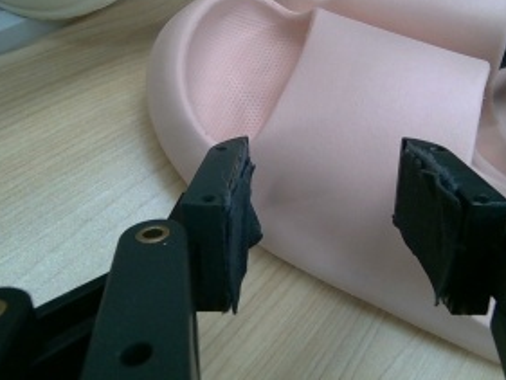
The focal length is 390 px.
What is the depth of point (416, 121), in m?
0.14
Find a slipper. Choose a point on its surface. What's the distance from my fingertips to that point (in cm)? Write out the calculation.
Where the fingertips would meet: at (321, 171), depth ≈ 11.2 cm
Slipper: at (308, 81), depth ≈ 15.2 cm
Ahead = object depth − fingertip depth = 15.2 − 11.2 = 4.0 cm
Right of the fingertips ≈ -0.1 cm
Down from the fingertips ≈ -3.4 cm
Distance = √(ahead² + right² + down²) = √(4.0² + (-0.1)² + (-3.4)²) = 5.3 cm
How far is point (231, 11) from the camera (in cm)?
17.6
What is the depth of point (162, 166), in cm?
17.6
